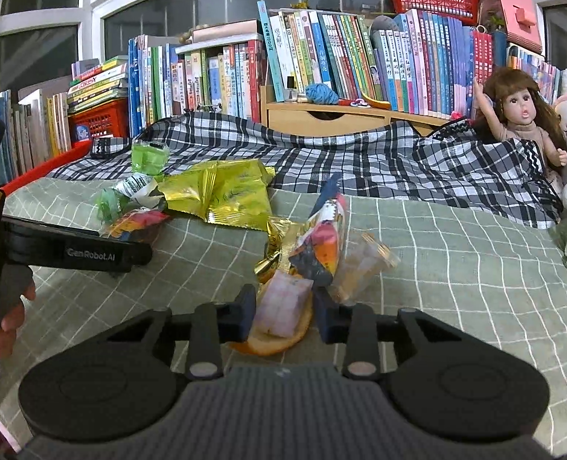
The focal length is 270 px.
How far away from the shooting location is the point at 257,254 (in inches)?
8.91

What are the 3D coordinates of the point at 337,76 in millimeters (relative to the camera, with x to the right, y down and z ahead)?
(116, -329, 510)

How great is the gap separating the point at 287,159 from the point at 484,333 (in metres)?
0.372

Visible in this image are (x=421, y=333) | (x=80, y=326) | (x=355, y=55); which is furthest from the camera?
(x=355, y=55)

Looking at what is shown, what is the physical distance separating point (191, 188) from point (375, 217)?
0.592ft

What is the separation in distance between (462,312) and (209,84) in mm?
644

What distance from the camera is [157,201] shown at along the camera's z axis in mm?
274

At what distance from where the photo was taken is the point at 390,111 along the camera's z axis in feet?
1.516

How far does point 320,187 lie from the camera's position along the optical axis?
0.333 m

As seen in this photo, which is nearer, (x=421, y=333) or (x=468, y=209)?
(x=421, y=333)

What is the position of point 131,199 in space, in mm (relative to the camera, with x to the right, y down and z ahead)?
(-169, -33, 266)

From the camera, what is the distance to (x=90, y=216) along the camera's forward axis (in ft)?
0.913

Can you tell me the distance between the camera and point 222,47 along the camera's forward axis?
0.502 meters

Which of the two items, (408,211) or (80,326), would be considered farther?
(408,211)

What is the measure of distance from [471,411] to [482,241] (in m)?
0.246

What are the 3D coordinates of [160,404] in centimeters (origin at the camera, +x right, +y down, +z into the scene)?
(-2.5, 3.5, 4.2)

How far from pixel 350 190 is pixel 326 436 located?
30.9cm

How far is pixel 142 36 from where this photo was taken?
45.8cm

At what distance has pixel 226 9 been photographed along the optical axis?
2.105ft

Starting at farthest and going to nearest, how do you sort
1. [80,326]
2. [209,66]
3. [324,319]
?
[209,66] > [80,326] > [324,319]

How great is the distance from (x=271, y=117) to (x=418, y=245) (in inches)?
16.37

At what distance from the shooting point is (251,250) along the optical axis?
230mm

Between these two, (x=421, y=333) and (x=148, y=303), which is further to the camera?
(x=148, y=303)
